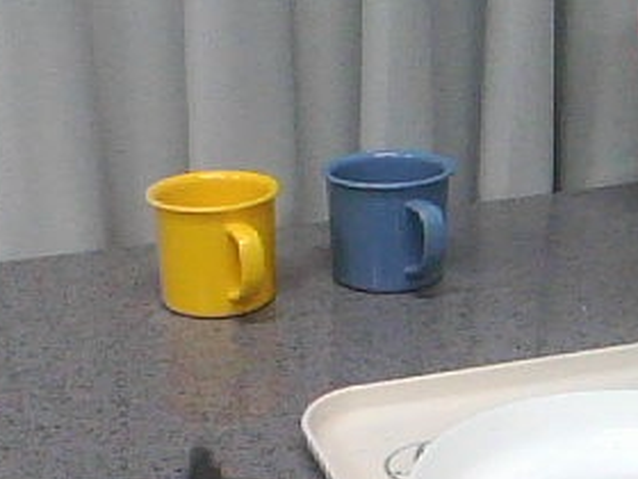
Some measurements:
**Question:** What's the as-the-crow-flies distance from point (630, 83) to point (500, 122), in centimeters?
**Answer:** 10.0 cm

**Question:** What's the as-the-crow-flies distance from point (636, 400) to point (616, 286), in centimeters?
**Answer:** 19.2 cm

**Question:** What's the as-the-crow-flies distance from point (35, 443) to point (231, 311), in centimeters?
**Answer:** 16.9 cm

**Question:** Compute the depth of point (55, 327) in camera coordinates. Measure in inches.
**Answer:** 25.2 in

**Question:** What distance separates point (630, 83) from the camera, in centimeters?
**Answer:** 85.4 cm

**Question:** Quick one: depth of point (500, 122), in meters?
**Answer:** 0.832 m

